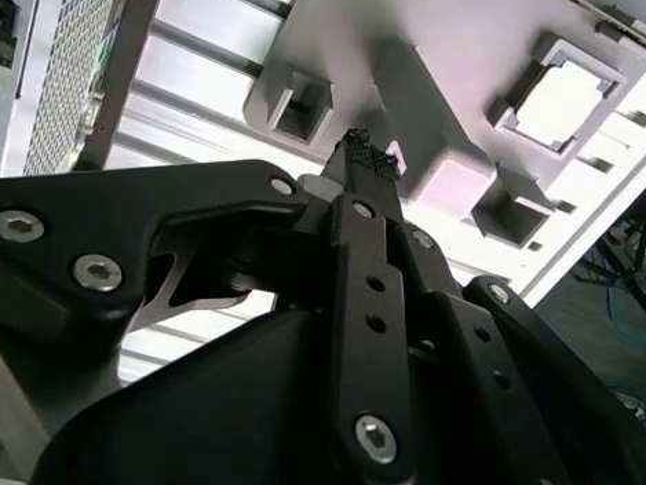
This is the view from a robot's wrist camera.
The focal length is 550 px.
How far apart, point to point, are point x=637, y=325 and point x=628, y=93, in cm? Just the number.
167.4
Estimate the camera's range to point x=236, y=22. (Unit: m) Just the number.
0.309
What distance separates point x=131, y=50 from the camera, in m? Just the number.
0.296
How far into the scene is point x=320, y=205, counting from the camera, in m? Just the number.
0.124
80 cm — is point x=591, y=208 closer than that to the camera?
yes
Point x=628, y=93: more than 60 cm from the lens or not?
no
